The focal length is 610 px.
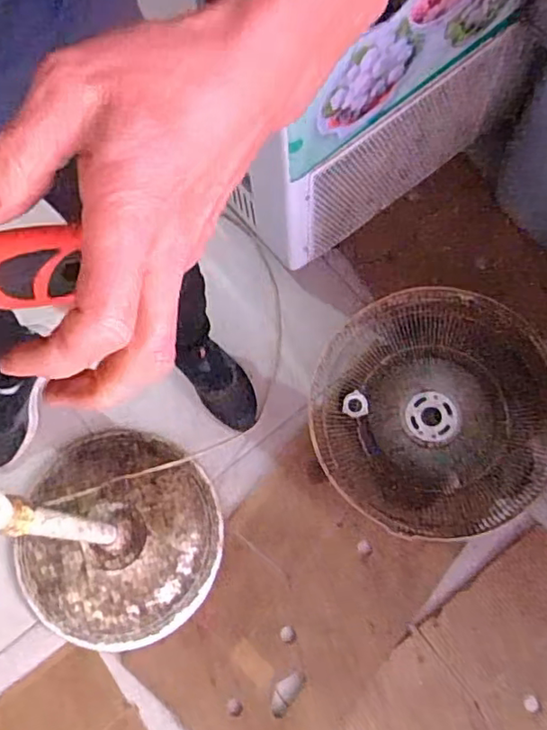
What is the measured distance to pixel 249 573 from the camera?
42.60 inches

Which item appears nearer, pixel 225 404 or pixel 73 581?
pixel 73 581

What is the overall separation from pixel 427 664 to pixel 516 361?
1.788 ft

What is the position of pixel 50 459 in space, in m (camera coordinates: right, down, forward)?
(-0.418, 0.178, 1.144)

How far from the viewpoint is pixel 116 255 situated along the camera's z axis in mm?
220

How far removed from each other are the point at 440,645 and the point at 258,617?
0.31 meters

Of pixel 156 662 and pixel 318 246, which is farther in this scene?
pixel 318 246

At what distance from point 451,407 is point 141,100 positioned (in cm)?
97.1

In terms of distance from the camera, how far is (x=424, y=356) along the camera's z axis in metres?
1.15

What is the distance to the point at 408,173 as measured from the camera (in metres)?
1.17

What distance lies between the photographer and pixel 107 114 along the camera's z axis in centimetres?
21.8

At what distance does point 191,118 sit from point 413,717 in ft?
3.44

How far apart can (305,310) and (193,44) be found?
98.8 centimetres

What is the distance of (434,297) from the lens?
1.14 metres

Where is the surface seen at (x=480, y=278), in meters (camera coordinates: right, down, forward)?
(0.390, -0.162, 1.140)

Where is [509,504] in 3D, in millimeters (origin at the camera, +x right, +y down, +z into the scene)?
(401, 237, 1022)

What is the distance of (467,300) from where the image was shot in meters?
1.12

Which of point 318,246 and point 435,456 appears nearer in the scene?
point 435,456

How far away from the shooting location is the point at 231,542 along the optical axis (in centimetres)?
109.7

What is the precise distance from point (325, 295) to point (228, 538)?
20.32 inches

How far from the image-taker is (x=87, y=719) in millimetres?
1018
